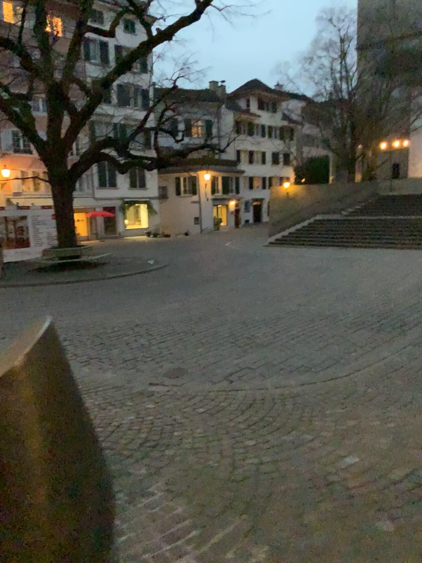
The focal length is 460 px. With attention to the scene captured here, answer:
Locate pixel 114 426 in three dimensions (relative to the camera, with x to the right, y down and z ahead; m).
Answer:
(-0.78, 1.22, 3.76)

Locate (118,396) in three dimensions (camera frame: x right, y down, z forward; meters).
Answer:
(-0.90, 1.19, 4.57)

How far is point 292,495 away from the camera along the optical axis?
2.68 meters

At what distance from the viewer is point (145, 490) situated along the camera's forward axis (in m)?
2.74

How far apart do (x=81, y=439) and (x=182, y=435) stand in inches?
72.8

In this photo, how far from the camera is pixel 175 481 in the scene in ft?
9.35

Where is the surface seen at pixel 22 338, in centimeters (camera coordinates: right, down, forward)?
(-70, 24, 173)

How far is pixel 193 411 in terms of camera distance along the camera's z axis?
4148 millimetres

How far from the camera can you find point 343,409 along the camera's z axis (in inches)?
160

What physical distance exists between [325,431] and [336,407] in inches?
23.2

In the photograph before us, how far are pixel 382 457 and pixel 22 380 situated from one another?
247 cm

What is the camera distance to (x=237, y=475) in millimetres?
2934

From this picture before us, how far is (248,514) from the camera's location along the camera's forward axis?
2488 millimetres

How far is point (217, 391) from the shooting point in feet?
15.6

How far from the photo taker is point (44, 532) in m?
1.56
